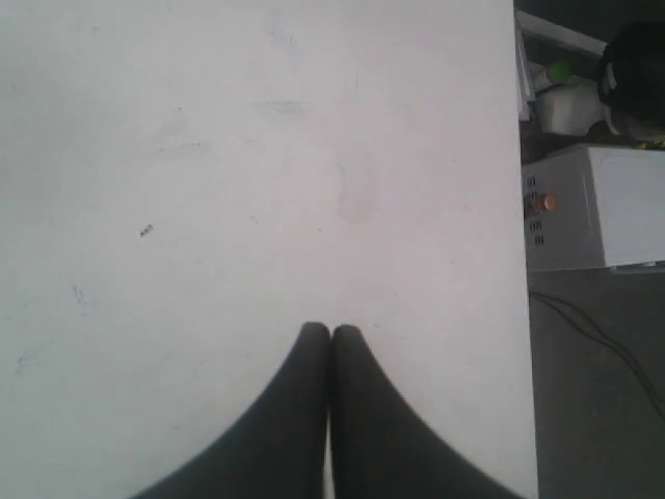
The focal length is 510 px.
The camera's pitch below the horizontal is 62 degrees.
